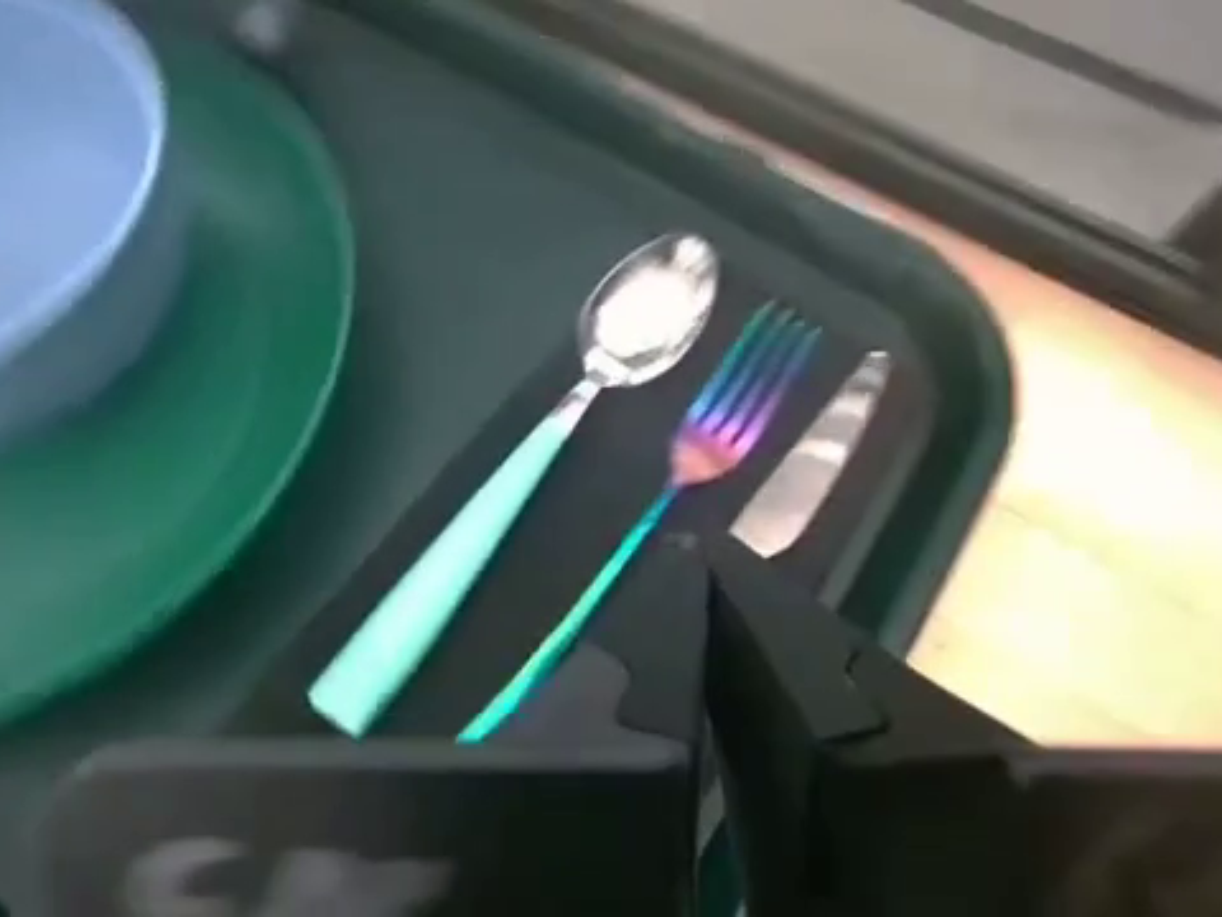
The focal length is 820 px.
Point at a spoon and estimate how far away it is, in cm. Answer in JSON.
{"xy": [647, 309], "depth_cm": 31.7}
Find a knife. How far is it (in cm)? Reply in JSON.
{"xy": [782, 508], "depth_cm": 28.4}
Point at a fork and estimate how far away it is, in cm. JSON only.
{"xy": [719, 429], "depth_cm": 29.7}
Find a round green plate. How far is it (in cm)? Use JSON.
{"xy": [1, 569], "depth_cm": 25.9}
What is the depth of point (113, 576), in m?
0.258
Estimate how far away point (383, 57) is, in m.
0.365
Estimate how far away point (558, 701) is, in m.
0.065
